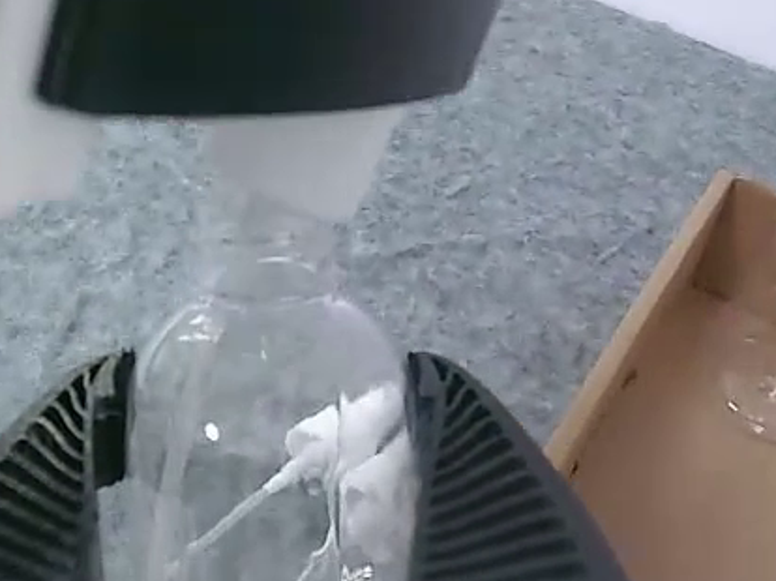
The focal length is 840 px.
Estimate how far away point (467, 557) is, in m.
0.087
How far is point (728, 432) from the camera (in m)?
0.266
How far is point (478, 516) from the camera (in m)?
0.092
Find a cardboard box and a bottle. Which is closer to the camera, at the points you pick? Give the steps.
Cardboard box: at (746, 538), depth ≈ 24.5 cm
Bottle: at (272, 473), depth ≈ 12.3 cm
Comparison: 12.3 < 24.5
Closer to the camera: bottle
